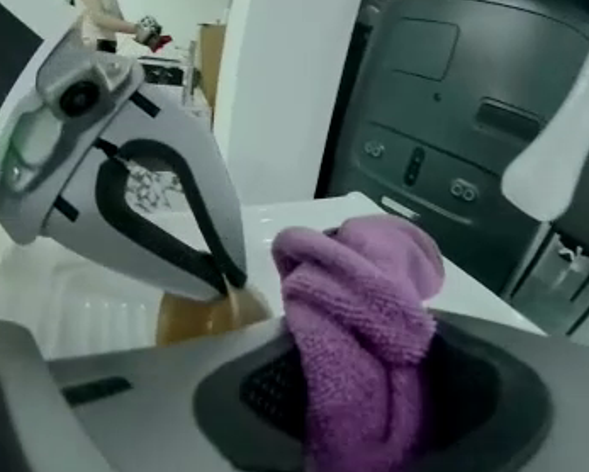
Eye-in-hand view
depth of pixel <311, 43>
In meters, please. About 0.441 meters from the camera.
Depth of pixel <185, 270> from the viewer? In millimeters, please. 134 millimeters or so.
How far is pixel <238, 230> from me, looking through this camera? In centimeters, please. Its depth is about 14.2 centimeters.
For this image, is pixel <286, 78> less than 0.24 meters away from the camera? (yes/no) no
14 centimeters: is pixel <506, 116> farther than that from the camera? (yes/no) yes
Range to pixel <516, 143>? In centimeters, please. About 30.7 centimeters from the camera.
